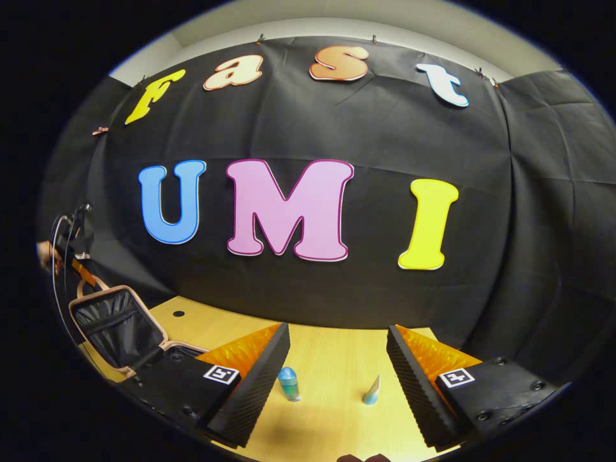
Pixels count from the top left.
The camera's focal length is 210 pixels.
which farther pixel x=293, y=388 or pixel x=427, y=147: pixel x=427, y=147
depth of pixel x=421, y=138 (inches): 19.5
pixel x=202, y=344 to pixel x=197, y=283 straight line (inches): 10.5
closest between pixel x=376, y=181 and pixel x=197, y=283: pixel x=376, y=181
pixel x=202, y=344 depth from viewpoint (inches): 20.7
